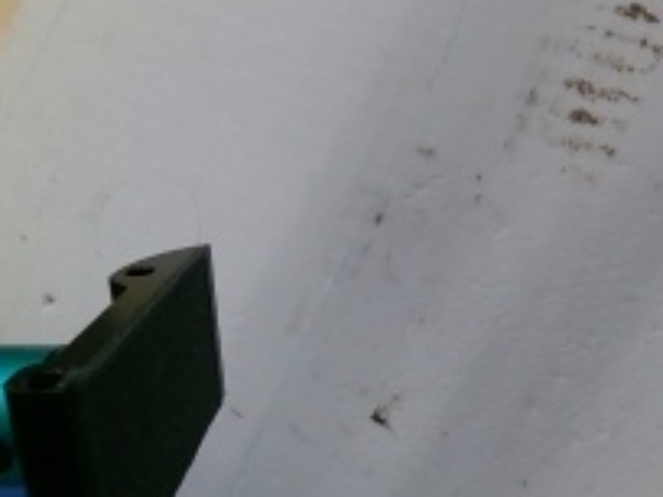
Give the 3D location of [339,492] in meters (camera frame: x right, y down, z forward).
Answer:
(0.004, 0.091, 0.261)

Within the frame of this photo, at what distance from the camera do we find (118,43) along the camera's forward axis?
33.2cm

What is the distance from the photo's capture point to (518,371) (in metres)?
0.25

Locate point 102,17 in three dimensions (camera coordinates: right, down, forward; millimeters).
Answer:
(-102, -104, 338)

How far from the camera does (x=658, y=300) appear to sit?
237 mm

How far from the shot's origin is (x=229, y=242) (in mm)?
296

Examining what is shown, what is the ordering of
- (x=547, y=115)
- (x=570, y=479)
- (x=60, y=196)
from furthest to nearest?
1. (x=60, y=196)
2. (x=547, y=115)
3. (x=570, y=479)

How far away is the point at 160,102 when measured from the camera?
12.56 inches

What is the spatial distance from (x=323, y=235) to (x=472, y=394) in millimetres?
85

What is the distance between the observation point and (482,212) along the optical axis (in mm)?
263

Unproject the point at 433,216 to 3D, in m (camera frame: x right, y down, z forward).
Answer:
(0.040, -0.012, 0.270)

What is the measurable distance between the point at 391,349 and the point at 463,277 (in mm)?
38

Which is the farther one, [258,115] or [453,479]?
[258,115]

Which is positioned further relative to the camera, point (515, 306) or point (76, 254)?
point (76, 254)

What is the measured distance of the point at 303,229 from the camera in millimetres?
286

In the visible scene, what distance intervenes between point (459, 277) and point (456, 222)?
2.1 centimetres

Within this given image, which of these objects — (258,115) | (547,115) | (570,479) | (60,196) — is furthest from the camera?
(60,196)

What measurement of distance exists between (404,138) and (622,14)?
0.313 ft

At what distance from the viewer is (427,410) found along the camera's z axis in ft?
0.84

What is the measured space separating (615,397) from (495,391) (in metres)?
0.04

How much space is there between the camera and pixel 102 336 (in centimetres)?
8.0

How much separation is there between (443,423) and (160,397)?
183 millimetres

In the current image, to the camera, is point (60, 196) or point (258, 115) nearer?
point (258, 115)
